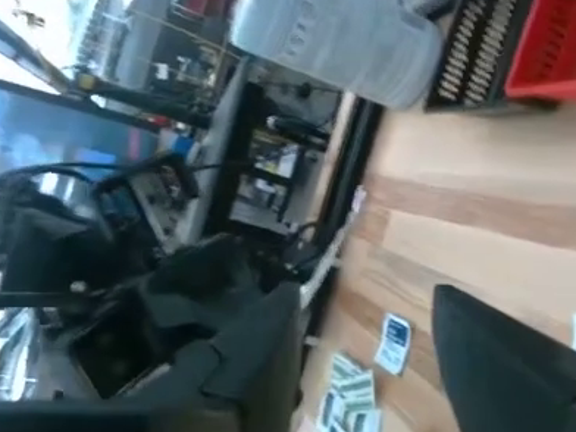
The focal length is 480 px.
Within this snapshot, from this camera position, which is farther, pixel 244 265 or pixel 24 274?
pixel 24 274

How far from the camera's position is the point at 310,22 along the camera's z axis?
1.553ft

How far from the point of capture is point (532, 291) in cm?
30.0

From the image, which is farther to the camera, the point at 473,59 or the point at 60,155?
the point at 60,155

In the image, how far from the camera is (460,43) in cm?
39.4

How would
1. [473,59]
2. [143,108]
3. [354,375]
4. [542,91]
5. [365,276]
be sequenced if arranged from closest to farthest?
[542,91] < [473,59] < [354,375] < [365,276] < [143,108]

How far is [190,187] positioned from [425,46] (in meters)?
0.340

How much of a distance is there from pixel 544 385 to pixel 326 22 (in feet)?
1.535

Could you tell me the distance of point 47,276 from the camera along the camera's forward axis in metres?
0.310

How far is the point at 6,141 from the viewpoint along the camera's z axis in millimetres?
919

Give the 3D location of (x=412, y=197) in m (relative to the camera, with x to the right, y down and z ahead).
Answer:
(0.129, -0.019, 0.485)

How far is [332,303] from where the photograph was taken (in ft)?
2.002

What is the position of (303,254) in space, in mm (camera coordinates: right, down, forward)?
(23, 54, 656)

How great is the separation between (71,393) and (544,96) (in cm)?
31.6

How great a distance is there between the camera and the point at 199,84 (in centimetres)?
420.7

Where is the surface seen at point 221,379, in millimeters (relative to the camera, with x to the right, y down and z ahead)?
(-9, 22, 64)

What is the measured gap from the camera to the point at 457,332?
88 millimetres

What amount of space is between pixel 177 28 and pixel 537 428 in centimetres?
436.9

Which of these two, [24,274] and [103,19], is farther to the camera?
[103,19]

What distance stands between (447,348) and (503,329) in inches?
0.70

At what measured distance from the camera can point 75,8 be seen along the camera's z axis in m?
3.839

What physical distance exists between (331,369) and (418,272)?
190mm

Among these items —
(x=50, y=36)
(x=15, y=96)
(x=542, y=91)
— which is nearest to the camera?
(x=542, y=91)
